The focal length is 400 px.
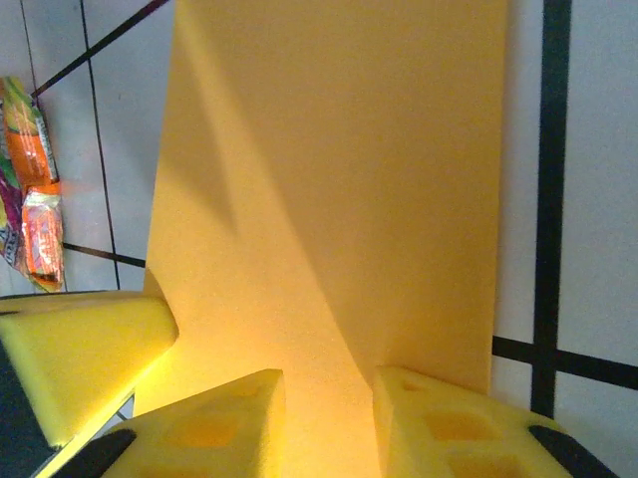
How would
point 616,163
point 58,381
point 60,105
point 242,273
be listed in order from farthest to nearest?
point 60,105 → point 242,273 → point 58,381 → point 616,163

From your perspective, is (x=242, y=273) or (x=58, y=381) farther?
(x=242, y=273)

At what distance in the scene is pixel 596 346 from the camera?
65mm

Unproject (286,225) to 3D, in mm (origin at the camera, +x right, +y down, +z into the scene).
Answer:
(-9, -5, 110)

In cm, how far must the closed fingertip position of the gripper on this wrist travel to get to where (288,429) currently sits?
3.8

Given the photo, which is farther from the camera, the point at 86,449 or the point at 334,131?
the point at 334,131

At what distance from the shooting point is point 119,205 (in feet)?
0.624

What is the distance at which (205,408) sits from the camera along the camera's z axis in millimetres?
71

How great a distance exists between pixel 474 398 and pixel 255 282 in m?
0.072

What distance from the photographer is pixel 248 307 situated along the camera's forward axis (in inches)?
5.00

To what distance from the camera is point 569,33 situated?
6.1cm

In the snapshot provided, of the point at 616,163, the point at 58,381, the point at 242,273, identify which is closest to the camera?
the point at 616,163

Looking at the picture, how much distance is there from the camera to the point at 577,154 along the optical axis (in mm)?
63

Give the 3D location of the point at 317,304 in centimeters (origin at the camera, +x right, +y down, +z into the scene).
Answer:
(0.0, 1.6, 10.7)

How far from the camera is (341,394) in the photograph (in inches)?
4.16

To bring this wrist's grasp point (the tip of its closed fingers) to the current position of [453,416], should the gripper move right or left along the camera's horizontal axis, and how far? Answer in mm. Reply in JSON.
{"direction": "right", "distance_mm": 22}

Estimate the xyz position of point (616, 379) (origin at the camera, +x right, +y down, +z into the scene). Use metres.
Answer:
(0.049, 0.022, 0.064)

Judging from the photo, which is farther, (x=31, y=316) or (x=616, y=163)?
(x=31, y=316)

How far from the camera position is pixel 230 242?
129 mm

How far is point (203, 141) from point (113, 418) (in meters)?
0.199

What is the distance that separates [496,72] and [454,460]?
6.4 cm

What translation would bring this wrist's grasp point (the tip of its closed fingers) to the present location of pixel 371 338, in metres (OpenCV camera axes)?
(0.011, -0.011, 0.003)

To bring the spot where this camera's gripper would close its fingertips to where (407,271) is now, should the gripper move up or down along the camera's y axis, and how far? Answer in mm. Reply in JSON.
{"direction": "up", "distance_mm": 28}

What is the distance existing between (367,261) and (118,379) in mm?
74

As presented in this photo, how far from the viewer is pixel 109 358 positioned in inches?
4.14

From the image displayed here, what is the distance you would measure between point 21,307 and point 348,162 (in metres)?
0.103

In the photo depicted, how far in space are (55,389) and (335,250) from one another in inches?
2.94
